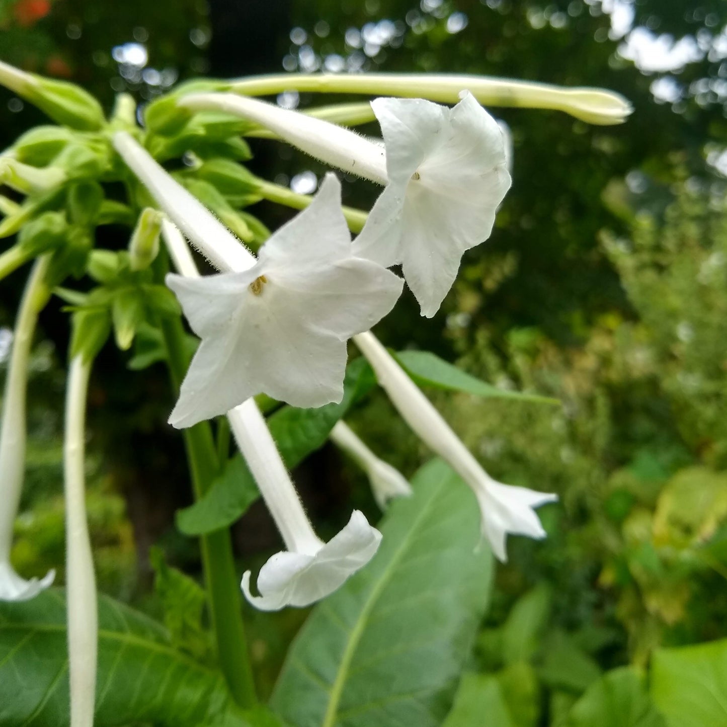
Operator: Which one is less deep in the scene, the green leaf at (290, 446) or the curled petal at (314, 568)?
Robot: the curled petal
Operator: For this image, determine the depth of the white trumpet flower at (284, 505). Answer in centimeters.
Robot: 17.8 centimeters
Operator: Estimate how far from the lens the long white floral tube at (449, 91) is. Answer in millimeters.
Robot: 198 millimeters
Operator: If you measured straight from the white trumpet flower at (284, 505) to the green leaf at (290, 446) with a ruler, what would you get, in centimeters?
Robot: 2.7 centimeters
